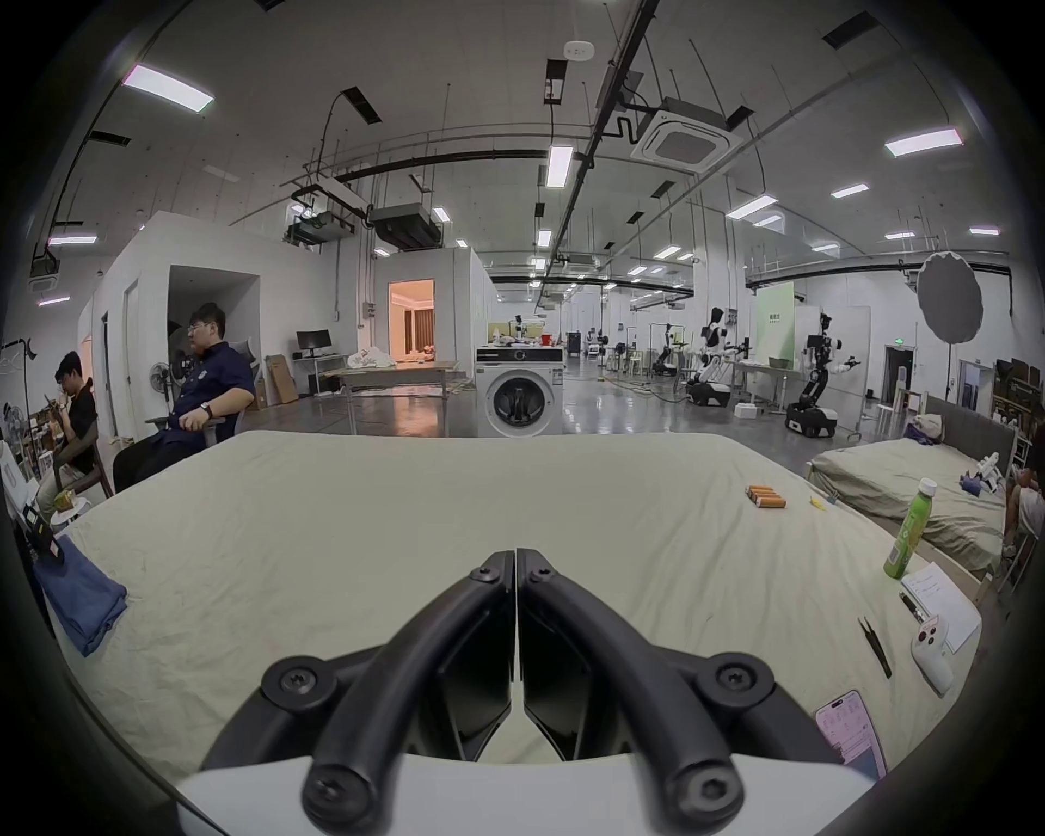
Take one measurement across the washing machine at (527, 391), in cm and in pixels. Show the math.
Actual size ~ 57.2 cm
Edges: (476, 391), (562, 391)
Size in the image = 562 - 476 = 86 px
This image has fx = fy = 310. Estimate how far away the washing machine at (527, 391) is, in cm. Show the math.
Distance from the camera = focal length * actual size / size in the image = 310 * 57.2 / 86 = 206.2 cm
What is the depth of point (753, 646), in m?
0.23
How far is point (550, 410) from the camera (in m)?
2.08
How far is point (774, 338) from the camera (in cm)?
385.7
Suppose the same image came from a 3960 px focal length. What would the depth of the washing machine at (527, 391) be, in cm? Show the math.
Distance from the camera = focal length * actual size / size in the image = 3960 * 57.2 / 86 = 2633.9 cm
